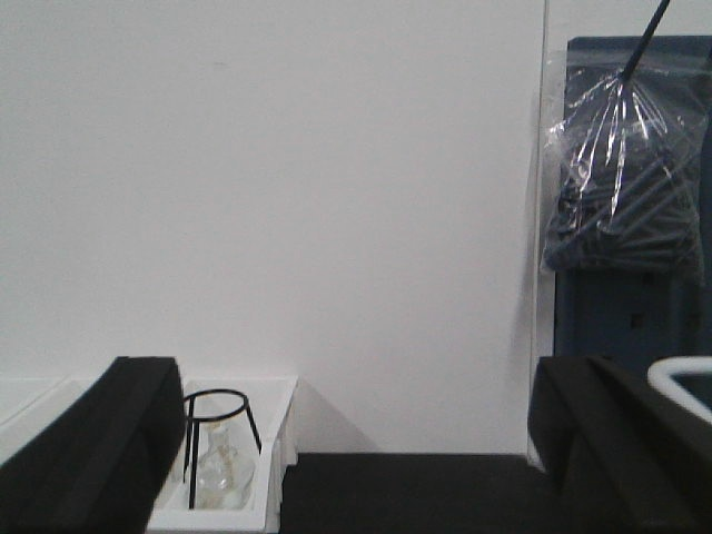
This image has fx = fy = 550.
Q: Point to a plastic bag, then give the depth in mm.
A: (623, 167), 617 millimeters
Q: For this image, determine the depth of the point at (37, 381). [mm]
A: 752
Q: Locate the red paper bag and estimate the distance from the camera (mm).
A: no red paper bag in this image
